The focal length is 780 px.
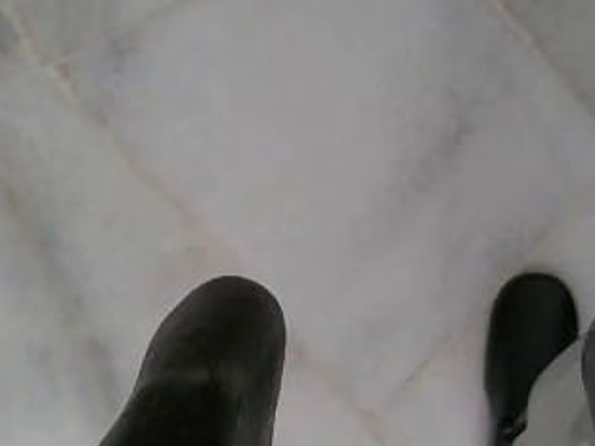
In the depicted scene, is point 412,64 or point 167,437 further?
point 412,64

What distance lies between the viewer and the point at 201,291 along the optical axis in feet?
0.336

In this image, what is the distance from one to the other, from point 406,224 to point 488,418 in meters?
0.171

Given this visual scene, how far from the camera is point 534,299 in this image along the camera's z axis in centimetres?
58.7

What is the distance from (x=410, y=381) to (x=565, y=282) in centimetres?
14.8

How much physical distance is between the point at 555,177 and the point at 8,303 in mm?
465

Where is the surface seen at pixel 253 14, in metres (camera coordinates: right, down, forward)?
(-0.033, -0.164, 0.641)

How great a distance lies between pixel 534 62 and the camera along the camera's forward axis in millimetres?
606

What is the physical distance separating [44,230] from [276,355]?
1.999 ft

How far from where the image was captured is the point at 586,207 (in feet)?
1.965

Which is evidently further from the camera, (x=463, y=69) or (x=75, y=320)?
(x=75, y=320)

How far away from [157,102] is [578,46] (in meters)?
0.337

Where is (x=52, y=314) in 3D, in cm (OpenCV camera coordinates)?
(-20.5, 7.8, 67.5)

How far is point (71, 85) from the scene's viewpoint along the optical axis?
2.188 ft

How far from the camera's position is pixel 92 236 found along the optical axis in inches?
26.26

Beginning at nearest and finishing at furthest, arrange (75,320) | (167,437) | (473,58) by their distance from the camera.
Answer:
1. (167,437)
2. (473,58)
3. (75,320)

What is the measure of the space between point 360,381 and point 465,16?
302 mm

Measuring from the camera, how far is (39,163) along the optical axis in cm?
67.3

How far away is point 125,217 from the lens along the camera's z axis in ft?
2.171

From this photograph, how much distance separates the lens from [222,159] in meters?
0.647

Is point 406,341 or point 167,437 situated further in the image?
point 406,341

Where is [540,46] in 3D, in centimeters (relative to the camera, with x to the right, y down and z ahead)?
(18.9, -13.7, 60.5)

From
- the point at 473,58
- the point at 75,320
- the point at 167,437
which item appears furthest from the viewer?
the point at 75,320
